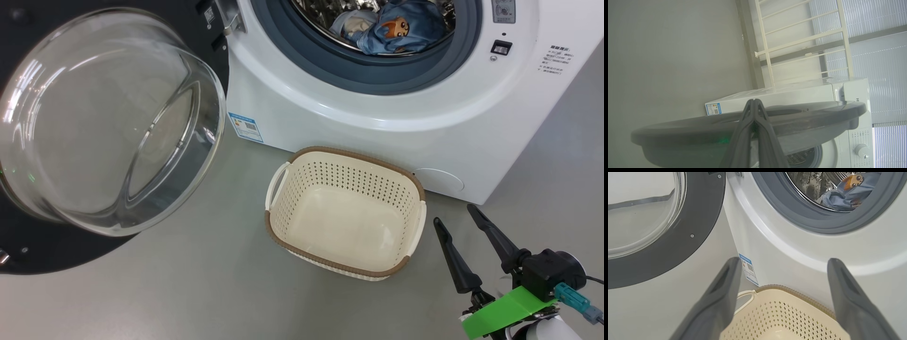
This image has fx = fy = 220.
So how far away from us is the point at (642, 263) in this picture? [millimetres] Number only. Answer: 492
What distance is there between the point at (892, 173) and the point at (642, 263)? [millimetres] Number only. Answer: 495
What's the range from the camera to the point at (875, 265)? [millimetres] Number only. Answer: 340
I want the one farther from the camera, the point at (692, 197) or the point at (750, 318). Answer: point at (750, 318)
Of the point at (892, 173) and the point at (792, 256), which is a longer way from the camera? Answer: point at (792, 256)
